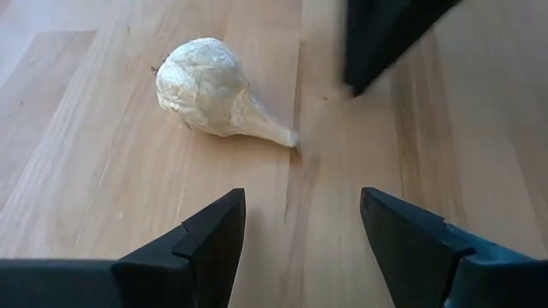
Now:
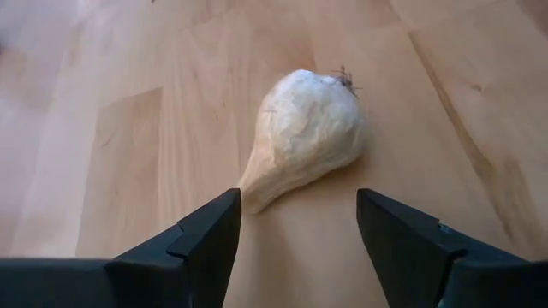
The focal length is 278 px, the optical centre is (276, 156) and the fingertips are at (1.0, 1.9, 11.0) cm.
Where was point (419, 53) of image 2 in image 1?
[300, 58]
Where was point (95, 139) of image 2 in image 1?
[24, 56]
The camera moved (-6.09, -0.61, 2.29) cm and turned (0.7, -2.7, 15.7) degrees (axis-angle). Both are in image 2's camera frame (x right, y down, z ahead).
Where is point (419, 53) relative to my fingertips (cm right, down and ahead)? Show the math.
In image 1: (300, 58)
Lens distortion: small
With the camera's turn undone = (300, 58) rotated by (-0.7, 2.7, -15.7) degrees = (286, 57)
Disparity in x = 286 - 419 = -133 px
Pixels from centre = 286 - 276 = 10 px
Depth = (focal length × move right - pixels from centre × move ahead) / disparity = (278 × (-6.09) - 10 × 2.29) / (-133) = (-1693.02 - 22.9) / (-133) = -1715.92 / (-133) = 12.9 cm
Right of the camera = (x - centre x) × depth / focal length = (419 - 276) × 12.9 / 278 = 6.6 cm
Down from the camera = (y - centre y) × depth / focal length = (53 - 156) × 12.9 / 278 = -4.8 cm
From the fingertips = (right, down, depth) - fingertips = (6.6, -4.8, 12.9) - (1.0, 1.9, 11.0) = (5.6, -6.7, 1.9) cm
Would closing now pinch that exact spot? no
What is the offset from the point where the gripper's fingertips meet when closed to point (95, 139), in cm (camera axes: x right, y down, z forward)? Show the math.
In image 1: (24, 56)
Lens distortion: small
With the camera's turn undone = (24, 56) rotated by (-0.7, 2.7, -15.7) degrees = (31, 131)
Disparity in x = 31 - 95 = -64 px
Pixels from centre = 31 - 276 = -245 px
Depth = (focal length × move right - pixels from centre × move ahead) / disparity = (278 × (-6.09) - (-245) × 2.29) / (-64) = (-1693.02 - (-561.05)) / (-64) = -1131.97 / (-64) = 17.7 cm
Right of the camera = (x - centre x) × depth / focal length = (95 - 276) × 17.7 / 278 = -11.5 cm
Down from the camera = (y - centre y) × depth / focal length = (139 - 156) × 17.7 / 278 = -1.1 cm
From the fingertips = (right, down, depth) - fingertips = (-11.5, -1.1, 17.7) - (1.0, 1.9, 11.0) = (-12.5, -3.0, 6.7) cm
Would closing now pinch that exact spot? no
